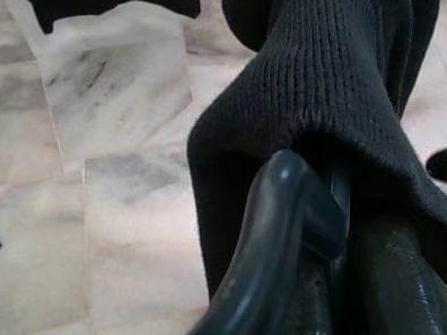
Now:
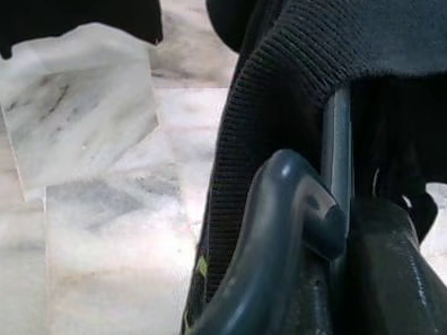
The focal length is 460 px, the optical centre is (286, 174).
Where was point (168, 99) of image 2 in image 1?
[203, 76]
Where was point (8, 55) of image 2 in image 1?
[49, 30]
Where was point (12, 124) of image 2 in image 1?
[53, 99]
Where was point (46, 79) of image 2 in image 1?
[85, 55]
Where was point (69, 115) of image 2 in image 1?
[106, 91]
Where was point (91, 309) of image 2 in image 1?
[128, 279]
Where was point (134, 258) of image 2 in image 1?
[169, 231]
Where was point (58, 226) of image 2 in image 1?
[96, 198]
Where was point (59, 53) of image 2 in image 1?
[97, 30]
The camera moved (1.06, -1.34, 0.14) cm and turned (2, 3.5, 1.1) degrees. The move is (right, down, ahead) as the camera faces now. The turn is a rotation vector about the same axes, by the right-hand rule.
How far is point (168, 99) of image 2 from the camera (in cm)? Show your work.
Match in image 1: (203, 76)
Lens distortion: small
Without the rotation = (203, 76) rotated by (-2, -3.5, -1.1) degrees = (173, 93)
Shift in y = 93 − 99 = -6 px, too small to triangulate
Estimated depth ≈ 109.9 cm
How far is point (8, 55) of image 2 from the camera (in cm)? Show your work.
Match in image 1: (49, 30)
Lens distortion: small
Without the rotation = (49, 30) rotated by (-2, -3.5, -1.1) degrees = (12, 48)
Shift in y = 48 − 55 = -7 px, too small to triangulate
Estimated depth ≈ 107.3 cm
